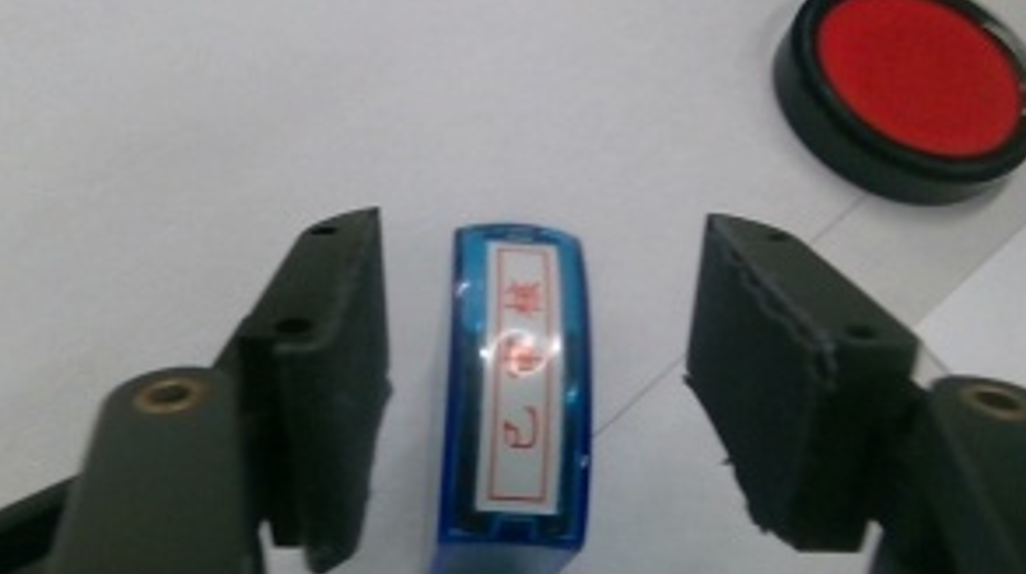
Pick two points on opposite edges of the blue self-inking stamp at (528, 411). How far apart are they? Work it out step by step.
Real size ≈ 1.8 cm
Opposite edges: (449, 405), (589, 417)
Apparent size = √((589 - 449)² + (417 - 405)²) = 141 px
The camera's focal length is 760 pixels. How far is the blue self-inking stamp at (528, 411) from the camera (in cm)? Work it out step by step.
Depth = focal length × real size / apparent size = 760 × 1.8 / 141 = 9.7 cm
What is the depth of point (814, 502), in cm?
8.5
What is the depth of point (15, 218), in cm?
15.9
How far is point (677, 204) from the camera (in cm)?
18.2
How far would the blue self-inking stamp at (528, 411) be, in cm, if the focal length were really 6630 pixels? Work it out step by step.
Depth = focal length × real size / apparent size = 6630 × 1.8 / 141 = 84.6 cm
